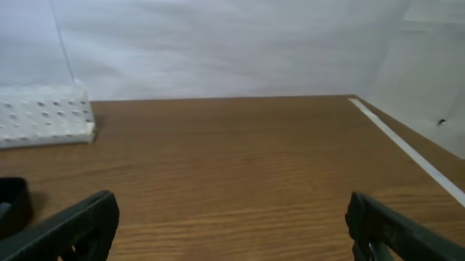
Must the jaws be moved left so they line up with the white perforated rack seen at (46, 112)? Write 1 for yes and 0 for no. 1
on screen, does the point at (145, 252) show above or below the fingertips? below
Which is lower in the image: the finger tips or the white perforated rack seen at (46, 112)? the finger tips
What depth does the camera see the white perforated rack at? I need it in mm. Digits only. 383
